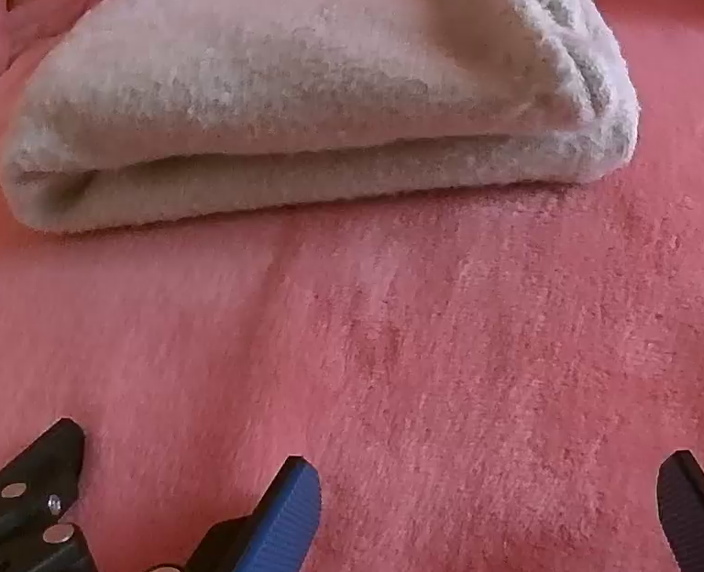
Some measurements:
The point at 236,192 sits 18 cm from the camera.
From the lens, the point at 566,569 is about 10 cm away.
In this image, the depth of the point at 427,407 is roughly 13 cm.
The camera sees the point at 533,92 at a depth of 15 cm.
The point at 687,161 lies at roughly 17 cm from the camera.
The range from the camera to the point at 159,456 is 13 cm.
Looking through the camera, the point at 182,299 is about 16 cm away.
